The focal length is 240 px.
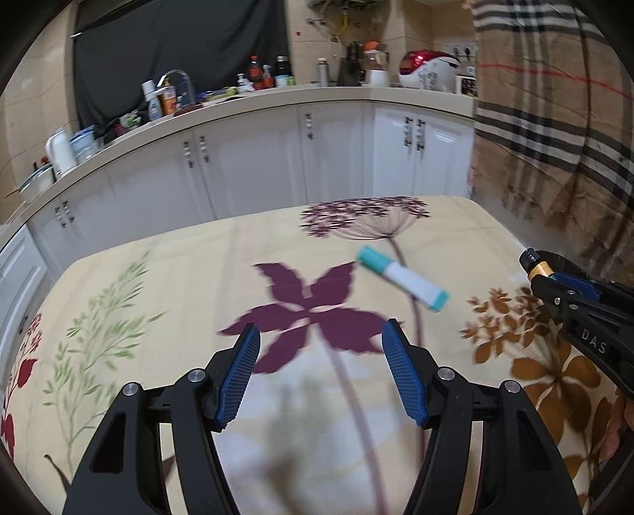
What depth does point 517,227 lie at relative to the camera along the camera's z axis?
48.2 cm

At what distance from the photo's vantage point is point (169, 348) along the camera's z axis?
0.541 feet

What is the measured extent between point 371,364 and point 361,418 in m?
0.04

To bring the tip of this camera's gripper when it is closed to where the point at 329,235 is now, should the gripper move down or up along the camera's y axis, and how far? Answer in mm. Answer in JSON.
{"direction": "up", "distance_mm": 68}

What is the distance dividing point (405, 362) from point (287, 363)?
0.10m

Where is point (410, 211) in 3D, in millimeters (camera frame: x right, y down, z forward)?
(116, -71, 294)

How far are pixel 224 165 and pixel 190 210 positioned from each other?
0.25 m

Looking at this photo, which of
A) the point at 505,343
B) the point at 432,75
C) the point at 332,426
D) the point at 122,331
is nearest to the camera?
the point at 332,426

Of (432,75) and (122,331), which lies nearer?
(122,331)

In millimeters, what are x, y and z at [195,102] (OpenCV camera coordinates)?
(-708, -932, 1012)

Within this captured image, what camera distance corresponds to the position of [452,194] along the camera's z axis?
0.69m

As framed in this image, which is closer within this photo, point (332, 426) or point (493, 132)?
point (332, 426)

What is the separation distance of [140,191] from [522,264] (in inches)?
46.57

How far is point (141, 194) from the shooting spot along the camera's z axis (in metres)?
0.80

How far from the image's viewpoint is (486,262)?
8.37 inches

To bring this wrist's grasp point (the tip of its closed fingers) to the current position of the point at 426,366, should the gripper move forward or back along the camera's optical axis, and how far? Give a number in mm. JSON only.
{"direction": "back", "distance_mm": 50}

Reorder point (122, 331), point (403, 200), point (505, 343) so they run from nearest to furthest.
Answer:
point (505, 343), point (122, 331), point (403, 200)

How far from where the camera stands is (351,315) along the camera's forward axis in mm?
184

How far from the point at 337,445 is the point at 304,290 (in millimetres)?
129

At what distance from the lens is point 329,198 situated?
117.0cm

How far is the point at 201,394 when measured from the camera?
0.07 meters

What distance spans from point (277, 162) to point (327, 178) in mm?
256

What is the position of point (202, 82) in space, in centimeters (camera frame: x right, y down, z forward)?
(-70.3, -109.2, 101.2)

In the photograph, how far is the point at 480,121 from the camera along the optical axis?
0.44 meters

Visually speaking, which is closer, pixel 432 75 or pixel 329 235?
pixel 329 235

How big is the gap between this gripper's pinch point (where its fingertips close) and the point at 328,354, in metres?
0.04

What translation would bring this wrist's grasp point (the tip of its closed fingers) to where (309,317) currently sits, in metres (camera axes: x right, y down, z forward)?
(-0.009, 0.005, 0.055)
